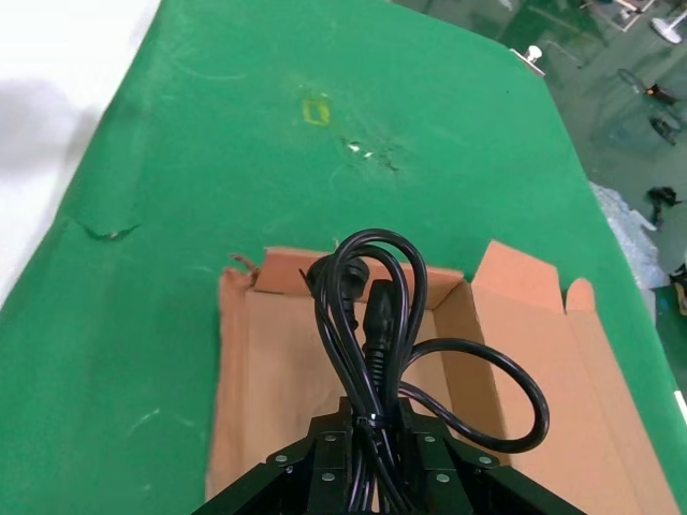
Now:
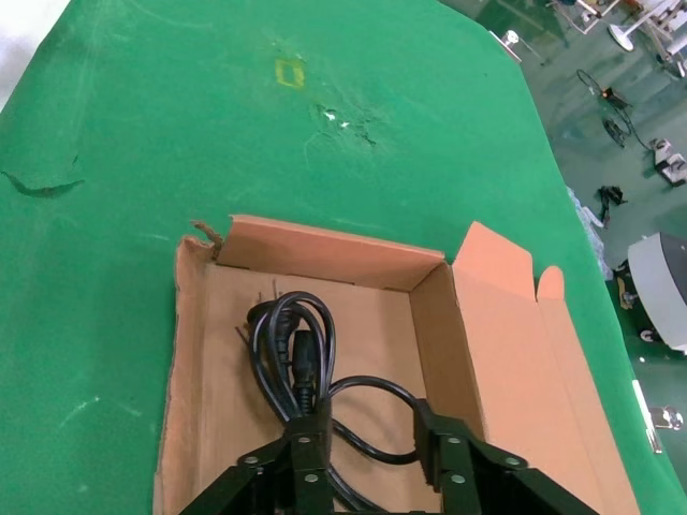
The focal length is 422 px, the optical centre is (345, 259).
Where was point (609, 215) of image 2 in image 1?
[662, 217]
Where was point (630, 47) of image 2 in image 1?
[677, 40]
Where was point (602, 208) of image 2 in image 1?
[654, 210]
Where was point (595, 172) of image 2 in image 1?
[644, 173]
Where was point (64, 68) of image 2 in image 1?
[123, 130]
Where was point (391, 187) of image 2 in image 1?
[414, 210]
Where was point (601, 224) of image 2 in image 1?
[654, 227]
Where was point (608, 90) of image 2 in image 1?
[653, 87]
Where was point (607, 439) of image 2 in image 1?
[646, 451]
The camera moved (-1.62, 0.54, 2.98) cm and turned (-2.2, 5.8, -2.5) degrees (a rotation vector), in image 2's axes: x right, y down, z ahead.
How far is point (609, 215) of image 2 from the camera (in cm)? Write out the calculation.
In image 1: (662, 217)
Lens distortion: small
Without the rotation = (662, 217) rotated by (2.2, -5.8, 2.5) degrees = (602, 216)
Parallax in x = 602 - 609 = -7 px, too small to triangulate
Estimated depth ≈ 251.0 cm
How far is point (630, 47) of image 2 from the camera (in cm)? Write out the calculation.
In image 1: (677, 40)
Lens distortion: small
Without the rotation = (677, 40) rotated by (2.2, -5.8, 2.5) degrees = (627, 49)
Parallax in x = 627 - 630 = -3 px, too small to triangulate
Estimated depth ≈ 435.4 cm
